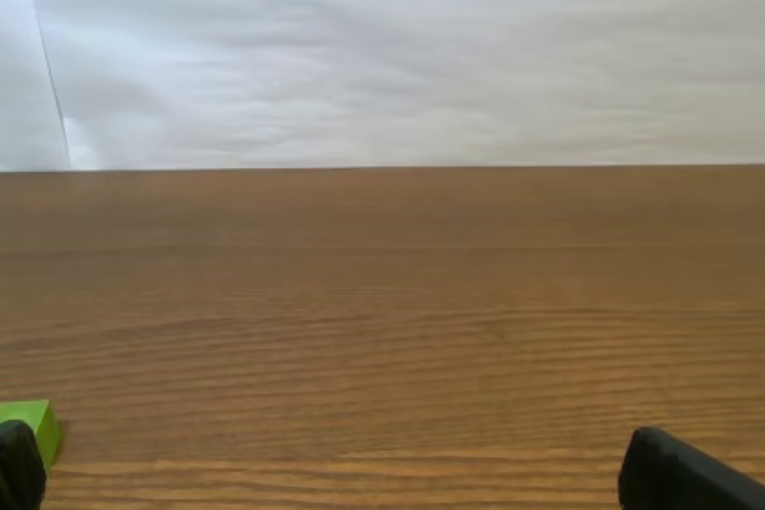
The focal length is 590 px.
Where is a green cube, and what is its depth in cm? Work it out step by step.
Position in the image: (28, 407)
Edge pixels: (2, 402), (59, 445)
Span in pixels = √((59 - 2)² + (445 - 402)²) = 71 px
Real span ≈ 3.6 cm
Depth = focal length × real span / span in pixels = 590 × 3.6 / 71 = 29.9 cm
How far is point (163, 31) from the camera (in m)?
0.55
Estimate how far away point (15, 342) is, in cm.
38.6
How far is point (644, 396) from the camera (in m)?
0.35
